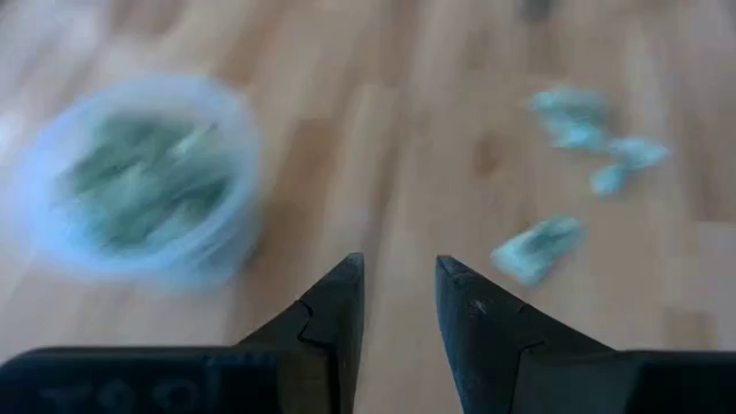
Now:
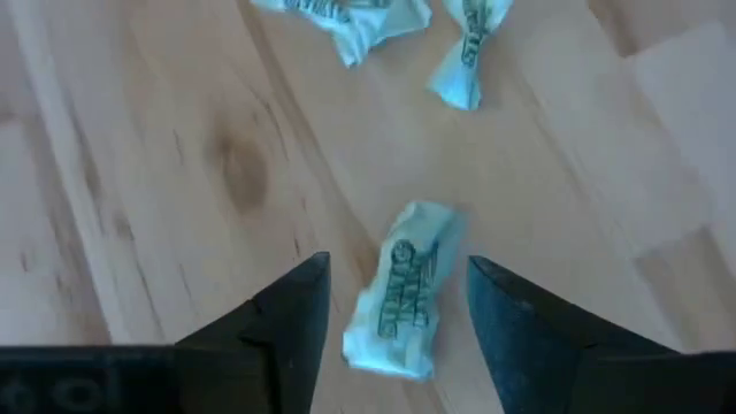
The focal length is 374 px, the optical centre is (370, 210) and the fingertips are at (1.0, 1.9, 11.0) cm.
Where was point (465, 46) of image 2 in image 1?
[618, 168]
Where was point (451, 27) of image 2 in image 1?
[613, 158]
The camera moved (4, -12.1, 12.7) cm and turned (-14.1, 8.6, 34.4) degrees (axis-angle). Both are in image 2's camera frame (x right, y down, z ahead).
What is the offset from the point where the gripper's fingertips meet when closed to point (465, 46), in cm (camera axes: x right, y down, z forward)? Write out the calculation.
In image 1: (618, 168)
Lens distortion: small
With the camera's turn undone = (618, 168) rotated by (14.1, -8.6, -34.4) degrees = (474, -42)
Disparity in y = -42 - 46 = -88 px
Pixels from centre = -42 - 210 = -252 px
Depth = (focal length * move down - pixels from centre * move ahead) / disparity = (374 * (-12.1) - (-252) * 12.7) / (-88) = (-4525.4 - (-3200.4)) / (-88) = -1325 / (-88) = 15.1 cm
Right of the camera = (x - centre x) * depth / focal length = (465 - 370) * 15.1 / 374 = 3.8 cm
Down from the camera = (y - centre y) * depth / focal length = (46 - 210) * 15.1 / 374 = -6.6 cm
From the fingertips = (right, down, depth) - fingertips = (3.8, -6.6, 15.1) - (1.0, 1.9, 11.0) = (2.8, -8.5, 4.1) cm
Between the fingers? no
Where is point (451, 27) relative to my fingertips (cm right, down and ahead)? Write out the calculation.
In image 1: (613, 158)
Lens distortion: small
With the camera's turn undone = (613, 158) rotated by (14.1, -8.6, -34.4) degrees = (465, -49)
Disparity in y = -49 - 27 = -76 px
Pixels from centre = -49 - 210 = -259 px
Depth = (focal length * move down - pixels from centre * move ahead) / disparity = (374 * (-12.1) - (-259) * 12.7) / (-76) = (-4525.4 - (-3289.3)) / (-76) = -1236.1 / (-76) = 16.3 cm
Right of the camera = (x - centre x) * depth / focal length = (451 - 370) * 16.3 / 374 = 3.5 cm
Down from the camera = (y - centre y) * depth / focal length = (27 - 210) * 16.3 / 374 = -8.0 cm
From the fingertips = (right, down, depth) - fingertips = (3.5, -8.0, 16.3) - (1.0, 1.9, 11.0) = (2.5, -9.9, 5.3) cm
Between the fingers? no
